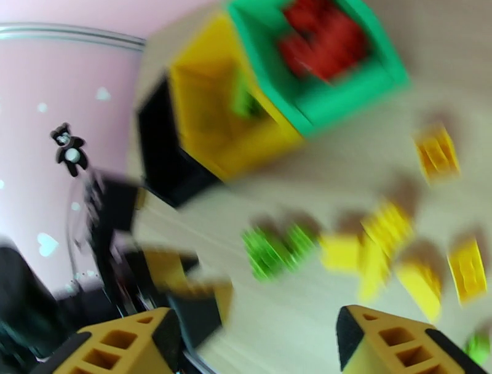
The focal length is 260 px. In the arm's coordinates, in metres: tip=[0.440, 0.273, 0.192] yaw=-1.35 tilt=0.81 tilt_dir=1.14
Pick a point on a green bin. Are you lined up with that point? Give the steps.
Green bin: at (344, 98)
Where the gripper would land if lowered vertically: (369, 246)
Offset right in the picture ~ -0.017 m
Offset up in the picture ~ 0.130 m
Picture right, in the arm's axes = (cos(yaw), sin(yaw)) = (cos(-1.35), sin(-1.35)) = (0.219, -0.976)
Picture up, in the arm's axes = (-sin(yaw), cos(yaw)) = (0.976, 0.219)
Move = offset right * picture right + offset up * picture up = -0.017 * (0.219, -0.976) + 0.130 * (0.976, 0.219) = (0.123, 0.045) m
Target = tip + move = (0.440, 0.273) + (0.123, 0.045) = (0.563, 0.318) m
Length of the move = sqrt(0.123**2 + 0.045**2) = 0.131 m
Lined up (within 0.02 m)? 0.131 >= 0.02, so no
